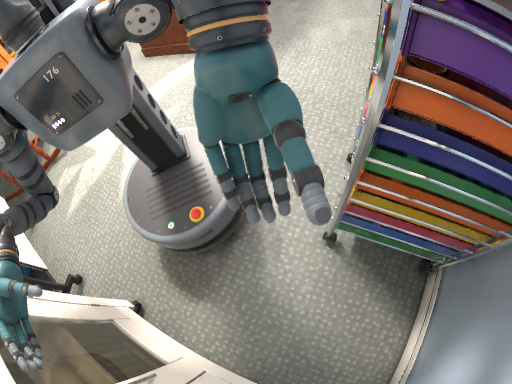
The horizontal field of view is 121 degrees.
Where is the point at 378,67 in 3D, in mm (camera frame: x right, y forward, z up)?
(116, 189, 118)

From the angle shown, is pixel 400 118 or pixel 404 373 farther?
pixel 404 373

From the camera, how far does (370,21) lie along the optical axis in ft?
4.36

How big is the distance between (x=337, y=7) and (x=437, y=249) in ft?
6.18

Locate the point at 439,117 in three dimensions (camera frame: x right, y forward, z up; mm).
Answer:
(214, 217, 87)

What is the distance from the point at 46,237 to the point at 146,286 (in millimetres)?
874

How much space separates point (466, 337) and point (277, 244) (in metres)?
0.67

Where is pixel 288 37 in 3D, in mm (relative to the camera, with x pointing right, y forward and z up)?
(211, 1347, 1004)

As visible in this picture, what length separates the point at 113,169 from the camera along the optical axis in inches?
45.35

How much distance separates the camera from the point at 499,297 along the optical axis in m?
0.29

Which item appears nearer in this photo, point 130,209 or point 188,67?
point 130,209

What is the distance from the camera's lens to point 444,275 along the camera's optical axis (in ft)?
1.92

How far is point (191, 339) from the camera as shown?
750mm

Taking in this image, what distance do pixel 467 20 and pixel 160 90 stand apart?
153.9 cm

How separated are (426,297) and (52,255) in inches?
70.52

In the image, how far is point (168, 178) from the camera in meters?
0.78

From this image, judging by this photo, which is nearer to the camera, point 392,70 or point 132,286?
point 392,70

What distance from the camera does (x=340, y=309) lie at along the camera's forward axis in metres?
0.71

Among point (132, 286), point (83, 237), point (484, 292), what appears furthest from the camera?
point (83, 237)

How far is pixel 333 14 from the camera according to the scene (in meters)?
1.42

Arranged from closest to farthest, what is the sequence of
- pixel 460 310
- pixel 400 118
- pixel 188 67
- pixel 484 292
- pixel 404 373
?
pixel 400 118 < pixel 484 292 < pixel 460 310 < pixel 404 373 < pixel 188 67

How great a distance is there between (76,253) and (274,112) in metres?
1.31

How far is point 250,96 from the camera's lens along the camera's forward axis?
0.571 feet
